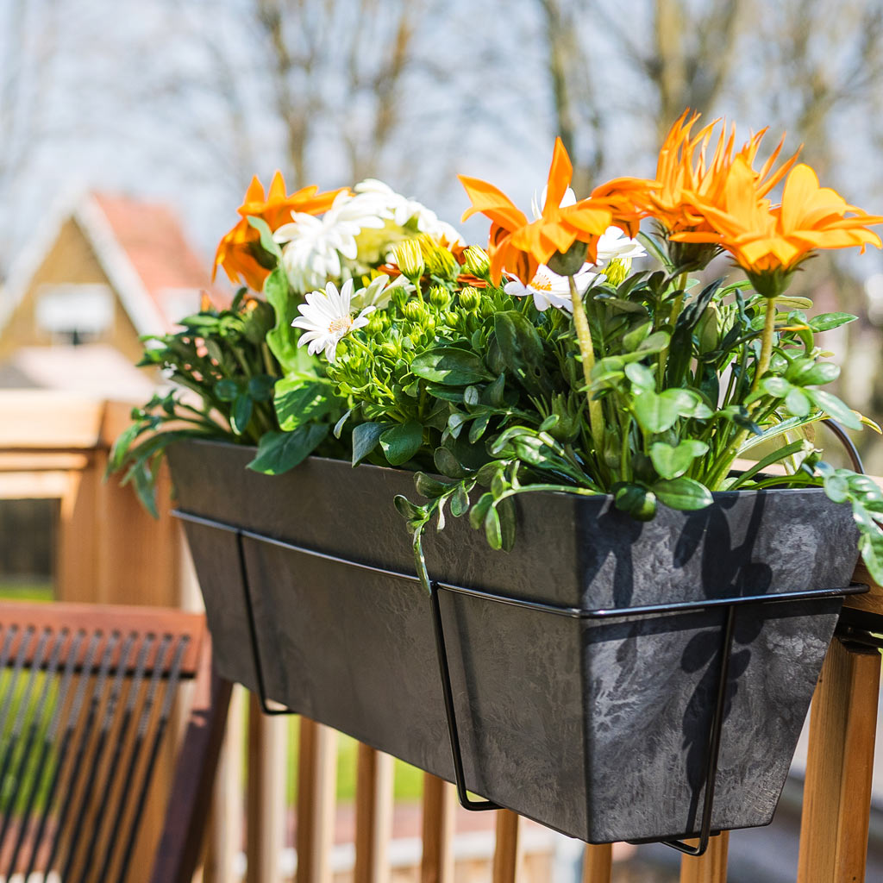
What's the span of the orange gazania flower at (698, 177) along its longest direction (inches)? 3.8 in
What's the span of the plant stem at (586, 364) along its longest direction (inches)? 3.8 in
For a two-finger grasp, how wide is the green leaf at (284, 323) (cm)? 2.7 cm
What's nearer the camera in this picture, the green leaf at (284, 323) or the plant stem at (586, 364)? the plant stem
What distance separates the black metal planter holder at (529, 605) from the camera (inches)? 31.8 in
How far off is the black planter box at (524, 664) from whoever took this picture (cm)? 83.9 cm
